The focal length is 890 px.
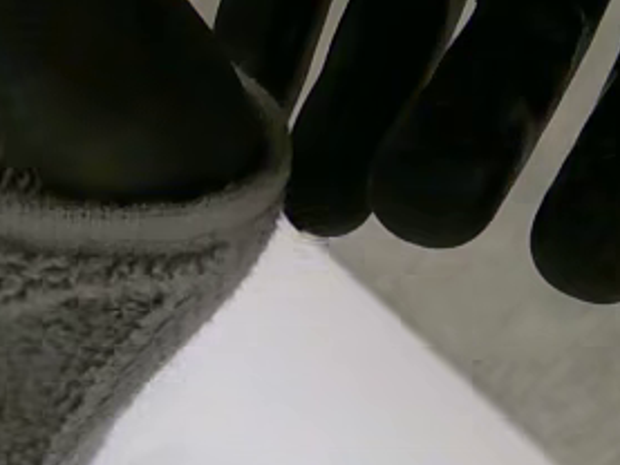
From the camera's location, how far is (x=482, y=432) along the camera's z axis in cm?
64.8

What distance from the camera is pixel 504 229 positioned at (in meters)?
0.69

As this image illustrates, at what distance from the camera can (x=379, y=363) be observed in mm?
631

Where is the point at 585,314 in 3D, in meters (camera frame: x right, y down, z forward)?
(0.215, 0.064, 0.682)

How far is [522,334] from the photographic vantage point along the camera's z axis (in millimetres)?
701

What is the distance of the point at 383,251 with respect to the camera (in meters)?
0.73

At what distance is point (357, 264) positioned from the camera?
2.428ft

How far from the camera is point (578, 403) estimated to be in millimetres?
694

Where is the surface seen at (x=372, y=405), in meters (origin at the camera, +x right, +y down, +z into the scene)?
(0.040, 0.112, 0.562)

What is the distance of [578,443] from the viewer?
0.70 meters

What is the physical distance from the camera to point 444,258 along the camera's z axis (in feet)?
2.34
